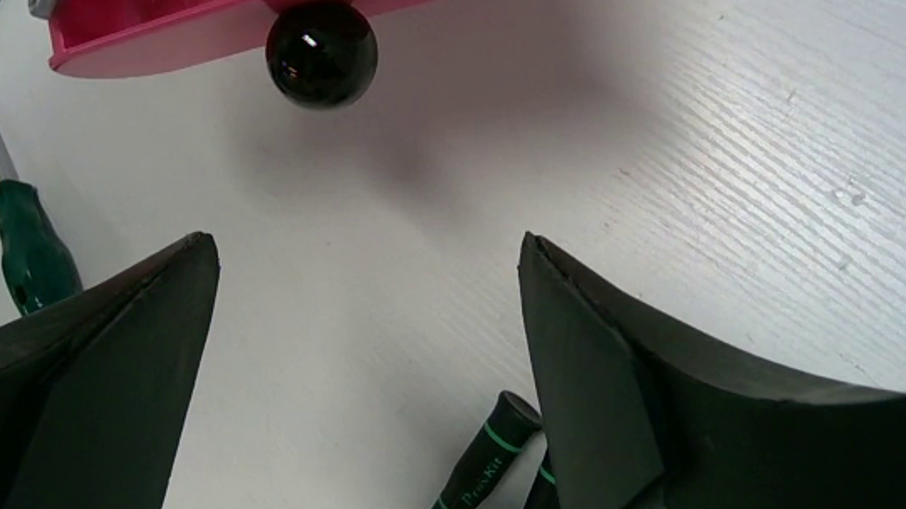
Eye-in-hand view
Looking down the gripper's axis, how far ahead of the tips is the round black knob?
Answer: 4.9 cm
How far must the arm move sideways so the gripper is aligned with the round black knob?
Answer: left 1.3 cm
